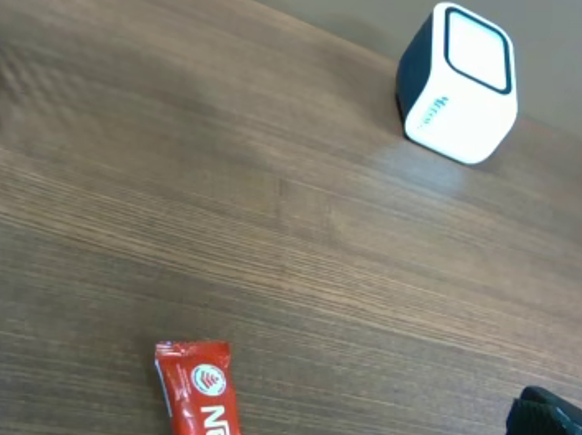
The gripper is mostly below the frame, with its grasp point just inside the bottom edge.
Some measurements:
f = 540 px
Prompt: Which direction, left or right, aligns the end effector with the red Nescafe stick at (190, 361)?
Response: Left.

Prompt: What's the remaining forward stroke to the red Nescafe stick? Measure in metres.
Response: 0.105 m.

